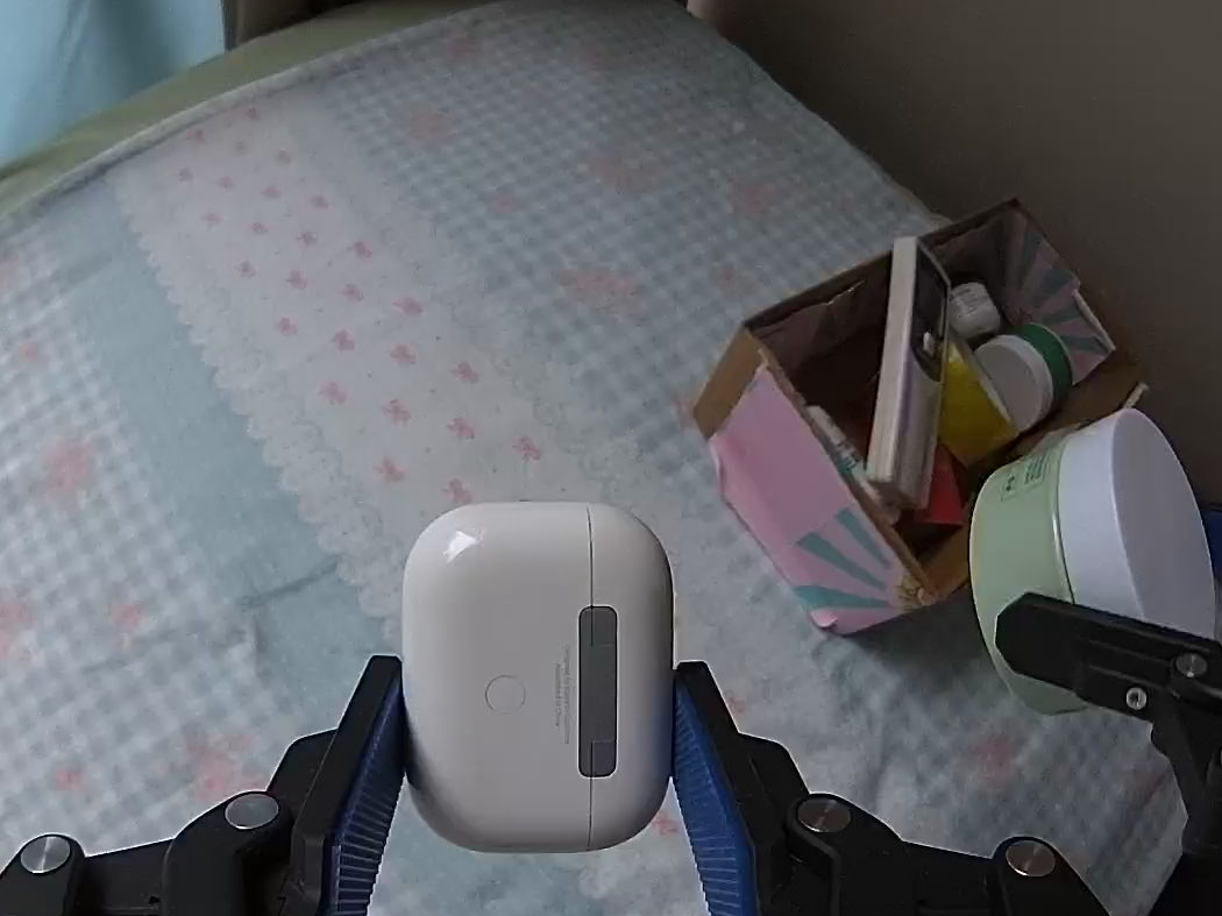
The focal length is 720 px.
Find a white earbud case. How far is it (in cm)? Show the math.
Pixel: (537, 611)
Edges: (403, 676), (670, 676)
Apparent size = 670 − 403 = 267 px
Physical size ≈ 4.1 cm
Depth = focal length × physical size ÷ apparent size = 720 × 4.1 ÷ 267 = 11.1 cm
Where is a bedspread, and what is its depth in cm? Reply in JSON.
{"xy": [71, 538], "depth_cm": 35.8}
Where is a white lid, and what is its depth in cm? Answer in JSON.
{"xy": [1021, 375], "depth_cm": 41.5}
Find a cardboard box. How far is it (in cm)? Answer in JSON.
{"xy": [821, 527], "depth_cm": 36.1}
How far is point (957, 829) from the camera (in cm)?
35.0
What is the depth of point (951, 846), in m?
0.345
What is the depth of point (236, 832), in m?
0.072
